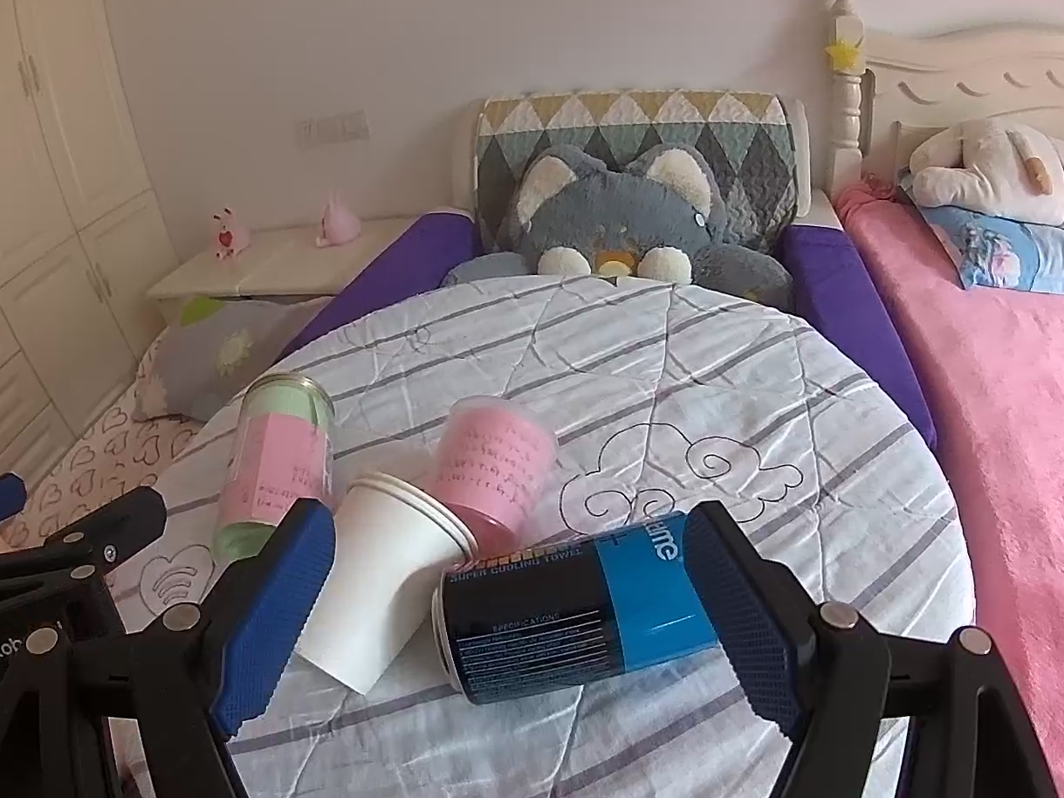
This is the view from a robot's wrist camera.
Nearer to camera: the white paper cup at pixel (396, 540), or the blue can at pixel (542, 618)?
the blue can

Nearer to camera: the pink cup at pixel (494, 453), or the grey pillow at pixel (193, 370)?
the pink cup

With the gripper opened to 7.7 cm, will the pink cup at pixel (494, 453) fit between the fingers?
yes

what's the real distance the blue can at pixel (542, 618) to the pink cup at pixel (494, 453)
3.9 in

